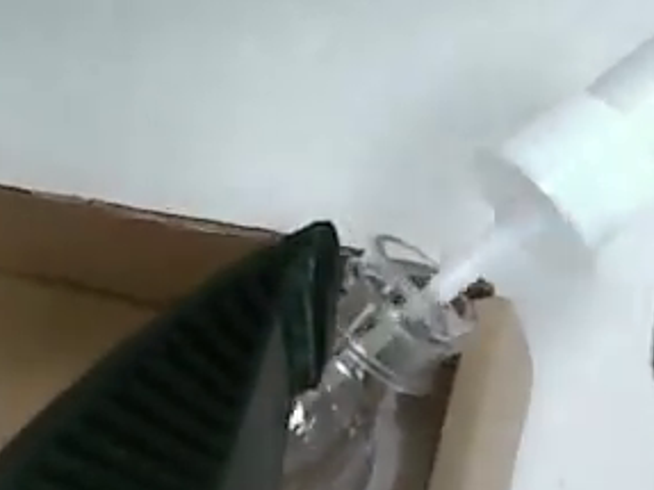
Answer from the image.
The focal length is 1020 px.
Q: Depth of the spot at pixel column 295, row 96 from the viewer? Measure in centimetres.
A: approximately 26.1 cm
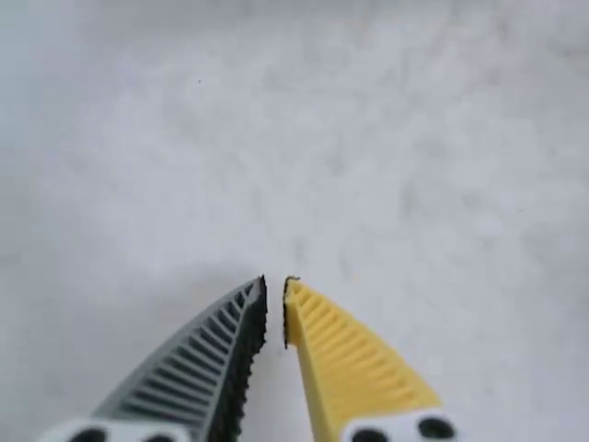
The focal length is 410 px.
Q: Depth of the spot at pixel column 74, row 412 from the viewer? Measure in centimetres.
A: approximately 15.1 cm
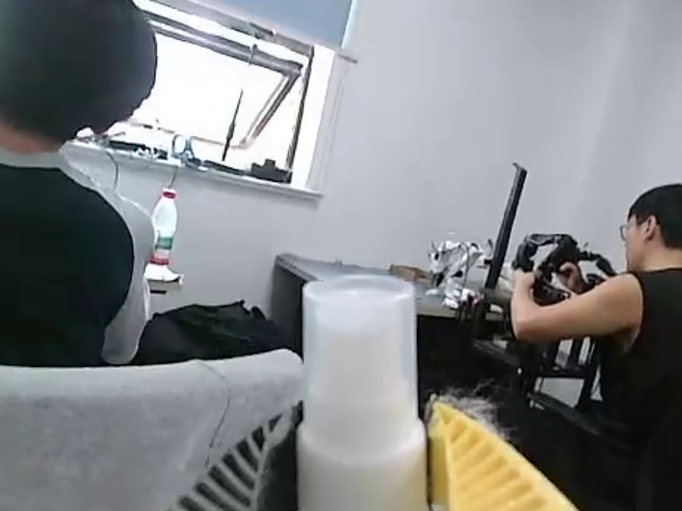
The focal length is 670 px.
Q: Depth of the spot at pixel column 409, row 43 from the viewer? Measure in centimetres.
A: approximately 307.4 cm
